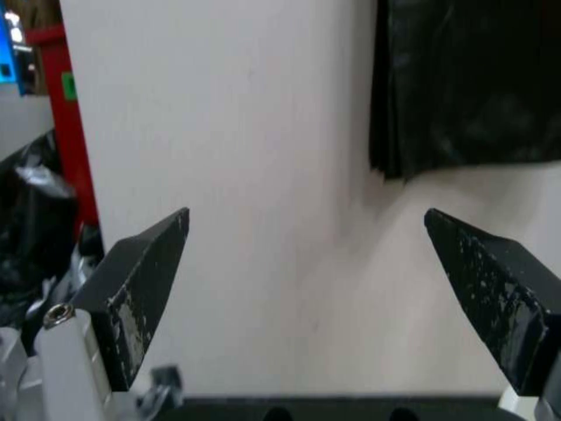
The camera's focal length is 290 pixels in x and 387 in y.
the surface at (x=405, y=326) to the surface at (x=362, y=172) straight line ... 226 millimetres
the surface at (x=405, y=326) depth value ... 505 millimetres
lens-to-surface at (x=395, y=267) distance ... 480 millimetres
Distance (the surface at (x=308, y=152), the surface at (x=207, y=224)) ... 189 millimetres
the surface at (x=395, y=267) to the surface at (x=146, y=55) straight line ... 468 millimetres
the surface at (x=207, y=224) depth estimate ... 478 millimetres
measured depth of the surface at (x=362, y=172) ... 447 millimetres
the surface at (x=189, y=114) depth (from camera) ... 440 millimetres
